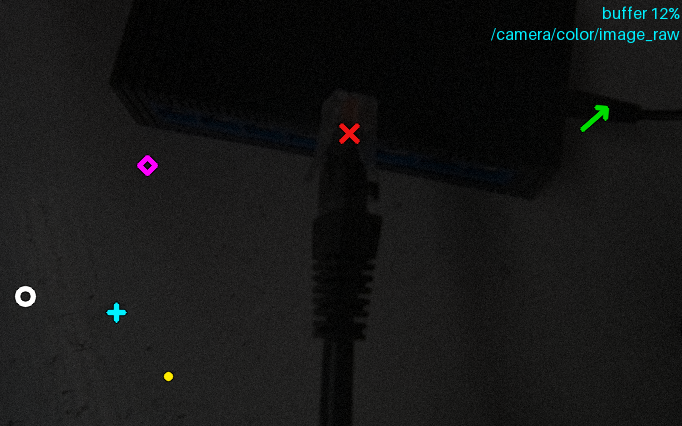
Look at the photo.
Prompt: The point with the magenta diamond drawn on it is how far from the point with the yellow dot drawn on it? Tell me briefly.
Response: About 6.9 centimeters.

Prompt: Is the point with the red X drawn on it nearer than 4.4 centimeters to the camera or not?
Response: No

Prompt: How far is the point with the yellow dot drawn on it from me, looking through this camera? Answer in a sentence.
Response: It's about 16.7 centimeters away.

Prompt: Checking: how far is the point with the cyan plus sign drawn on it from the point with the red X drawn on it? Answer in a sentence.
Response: The distance is about 11.5 centimeters.

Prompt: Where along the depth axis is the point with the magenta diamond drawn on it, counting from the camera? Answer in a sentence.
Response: The camera is 18.5 centimeters from the point with the magenta diamond drawn on it.

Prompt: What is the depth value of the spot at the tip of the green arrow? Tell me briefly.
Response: Somewhere near 17.1 centimeters.

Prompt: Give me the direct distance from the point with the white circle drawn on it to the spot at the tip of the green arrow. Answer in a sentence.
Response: It's about 19.9 centimeters.

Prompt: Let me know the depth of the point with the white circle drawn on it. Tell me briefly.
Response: Depth: 17.4 centimeters.

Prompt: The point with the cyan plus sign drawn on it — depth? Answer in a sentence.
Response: It's roughly 17.3 centimeters from the lens.

